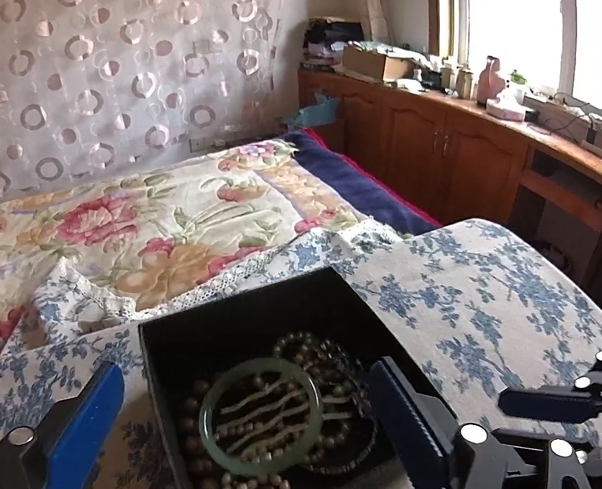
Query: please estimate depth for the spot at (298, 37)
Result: 6.4 feet.
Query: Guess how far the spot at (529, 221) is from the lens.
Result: 4.3 feet.
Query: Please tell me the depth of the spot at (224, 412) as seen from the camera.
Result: 0.6 feet.
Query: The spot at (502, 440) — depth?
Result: 0.4 feet.
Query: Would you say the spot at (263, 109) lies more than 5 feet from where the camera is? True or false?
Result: True.
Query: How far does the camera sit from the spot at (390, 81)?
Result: 5.1 feet.
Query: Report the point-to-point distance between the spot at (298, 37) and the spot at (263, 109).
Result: 1.8 feet.
